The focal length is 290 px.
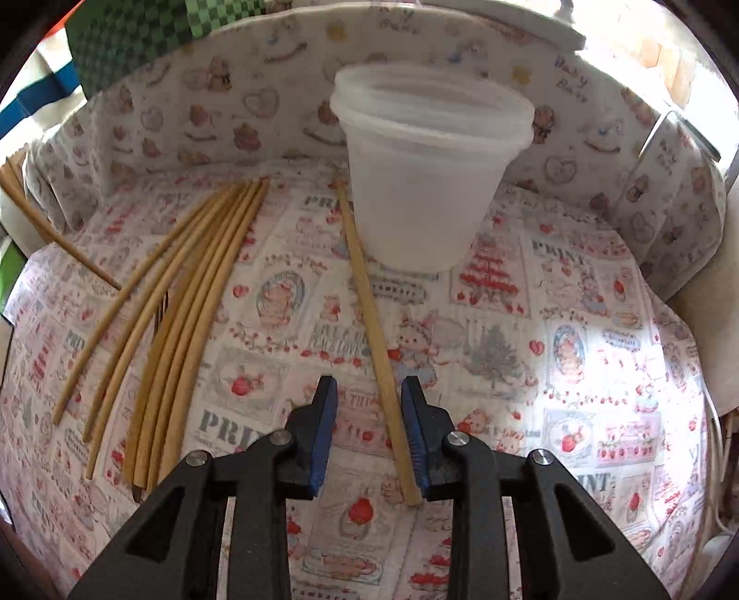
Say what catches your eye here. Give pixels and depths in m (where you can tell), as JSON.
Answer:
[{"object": "printed cloth", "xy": [577, 369], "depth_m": 0.134}, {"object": "clear plastic cup", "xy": [425, 170]}, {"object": "single chopstick", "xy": [369, 314], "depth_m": 0.149}]

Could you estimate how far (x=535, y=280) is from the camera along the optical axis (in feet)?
0.545

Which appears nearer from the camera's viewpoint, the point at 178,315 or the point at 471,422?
the point at 471,422

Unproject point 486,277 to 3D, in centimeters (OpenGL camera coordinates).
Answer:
(7.3, 2.1, -16.6)

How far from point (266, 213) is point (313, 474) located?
18.5 cm

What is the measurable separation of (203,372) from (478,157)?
0.165 metres

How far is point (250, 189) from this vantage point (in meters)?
0.205

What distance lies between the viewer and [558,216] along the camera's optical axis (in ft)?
0.661

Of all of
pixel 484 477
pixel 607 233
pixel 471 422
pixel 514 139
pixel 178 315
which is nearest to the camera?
pixel 484 477

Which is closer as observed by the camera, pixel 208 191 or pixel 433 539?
pixel 433 539

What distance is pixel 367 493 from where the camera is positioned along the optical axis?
0.106 m

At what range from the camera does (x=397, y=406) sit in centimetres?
12.4

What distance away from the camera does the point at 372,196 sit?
131 millimetres

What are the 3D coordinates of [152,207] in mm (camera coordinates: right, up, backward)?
(-218, 104, -208)

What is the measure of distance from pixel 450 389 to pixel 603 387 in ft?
0.349

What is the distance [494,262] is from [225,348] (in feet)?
0.568

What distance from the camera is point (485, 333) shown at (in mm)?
146

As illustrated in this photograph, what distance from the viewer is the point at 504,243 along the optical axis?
18.3 cm
